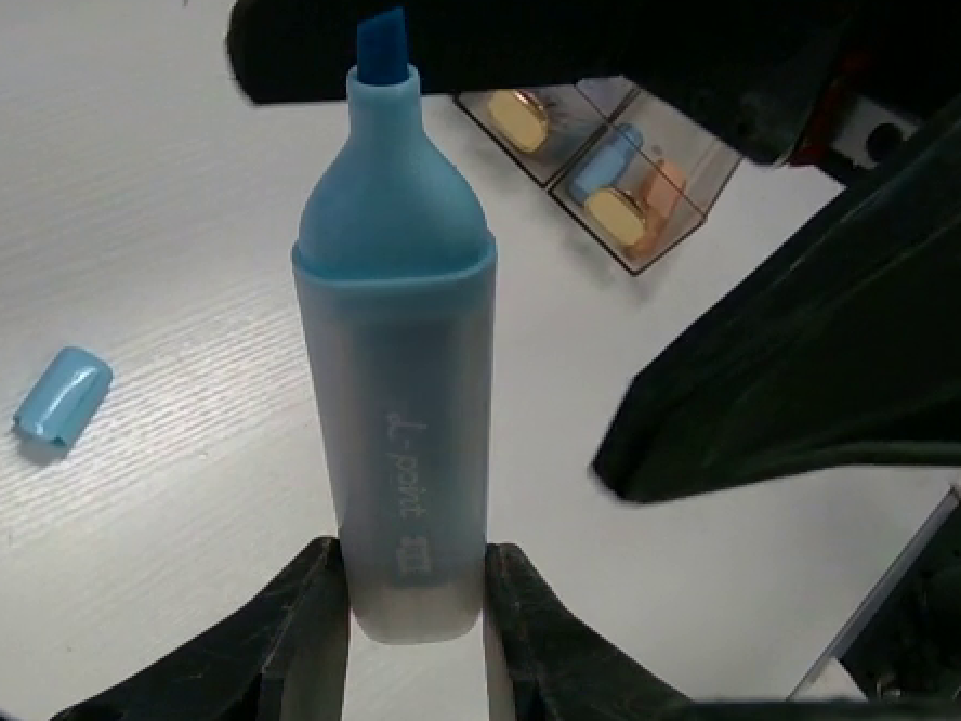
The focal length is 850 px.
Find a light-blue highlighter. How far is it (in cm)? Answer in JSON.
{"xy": [397, 247], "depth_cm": 8.7}
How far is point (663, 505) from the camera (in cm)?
48.0
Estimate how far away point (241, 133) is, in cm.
43.2
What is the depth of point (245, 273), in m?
0.406
